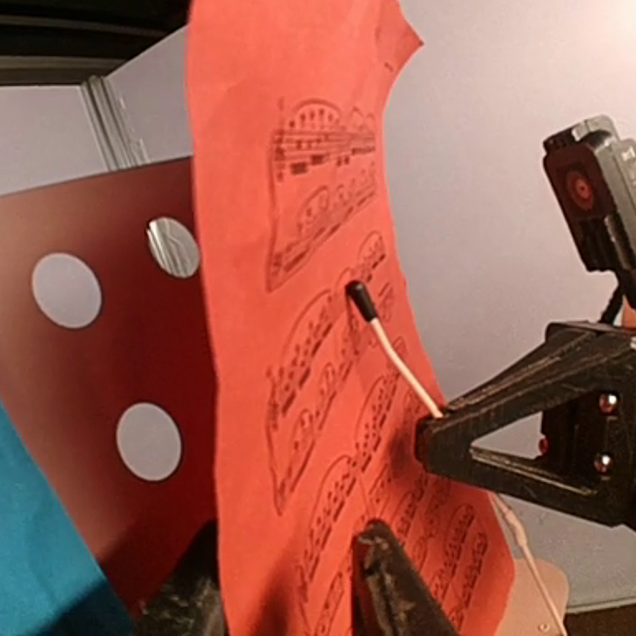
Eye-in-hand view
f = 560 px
how far is the hand from the red music sheet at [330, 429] at the finger tips
Use cm.
=> 4.0
